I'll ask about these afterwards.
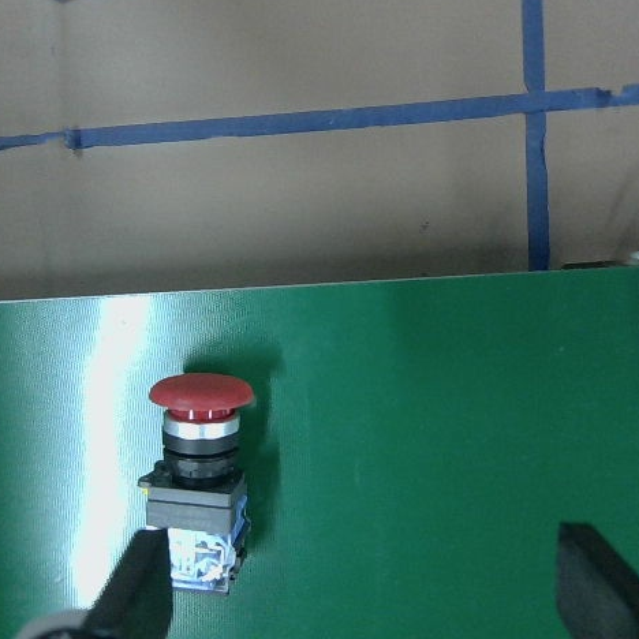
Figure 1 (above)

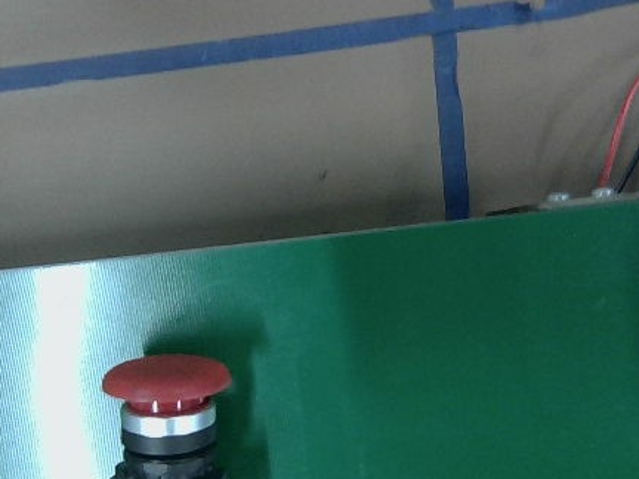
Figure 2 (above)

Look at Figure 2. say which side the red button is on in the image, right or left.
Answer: Left.
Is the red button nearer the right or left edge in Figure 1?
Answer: Left.
